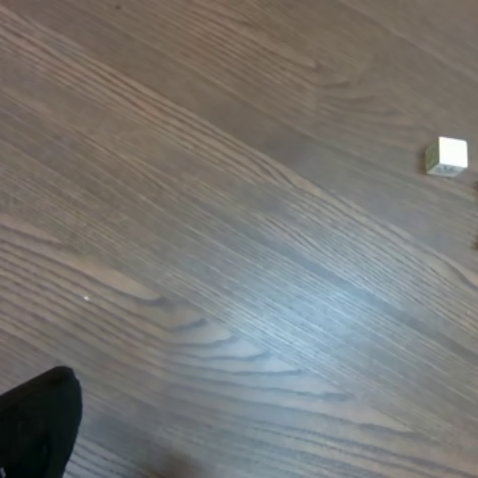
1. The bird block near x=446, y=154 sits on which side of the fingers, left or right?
right
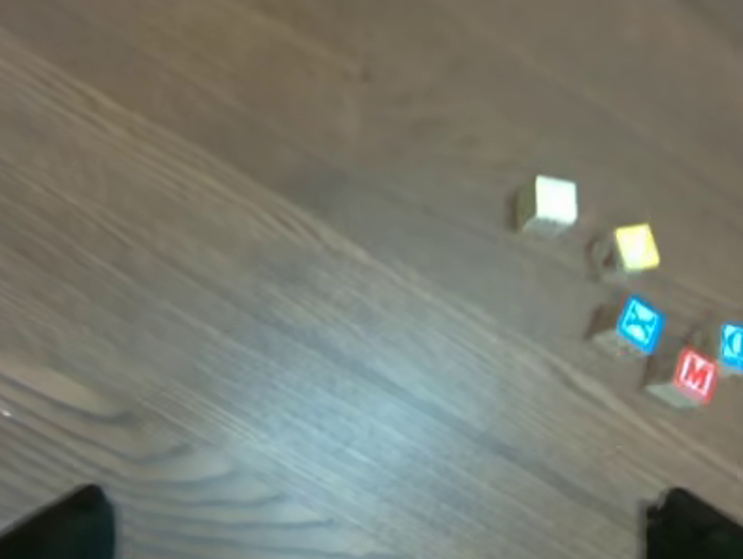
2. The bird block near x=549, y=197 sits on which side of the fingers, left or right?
right
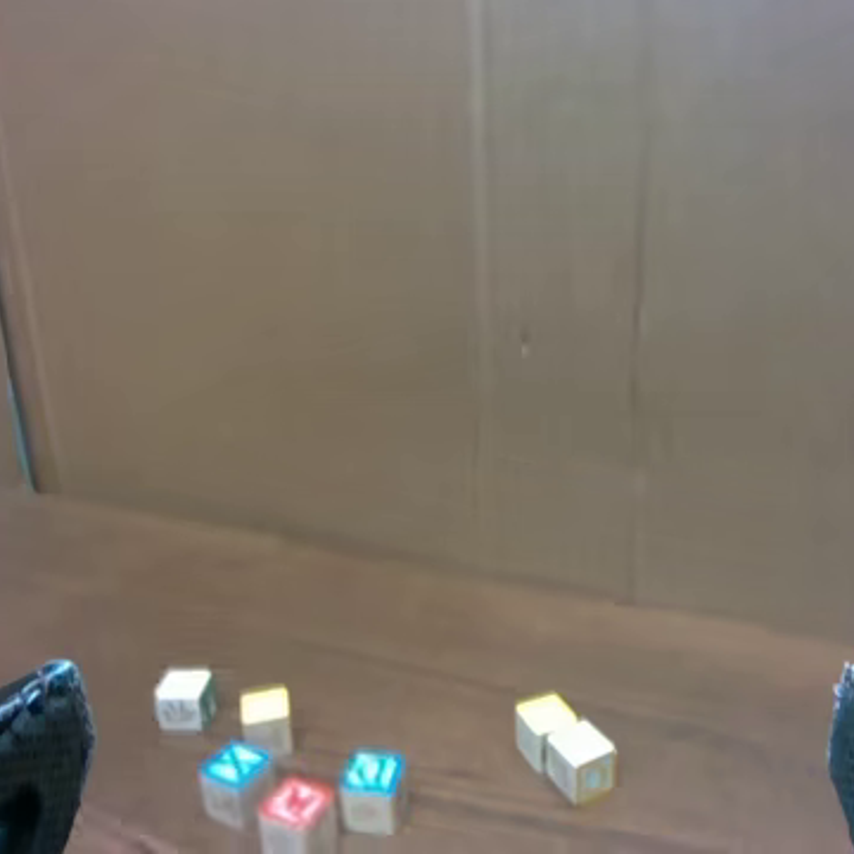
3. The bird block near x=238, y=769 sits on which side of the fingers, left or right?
left
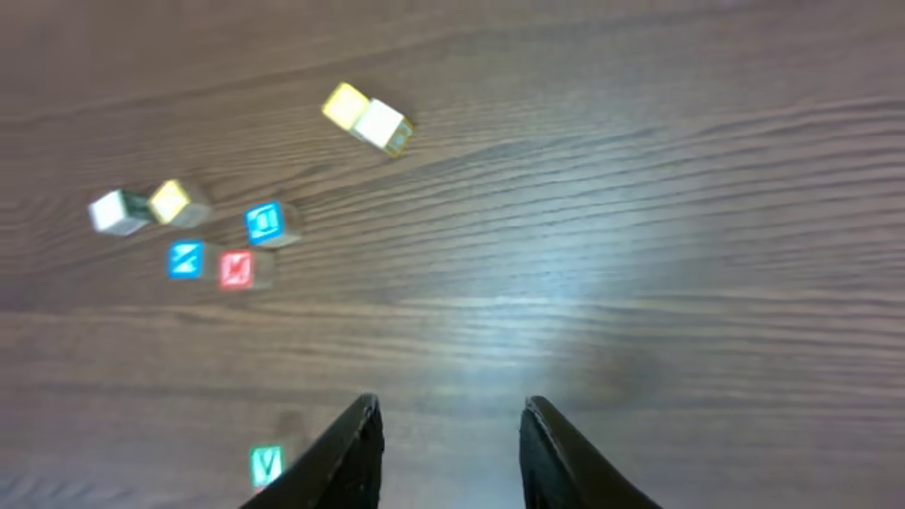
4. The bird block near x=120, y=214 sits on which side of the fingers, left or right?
left
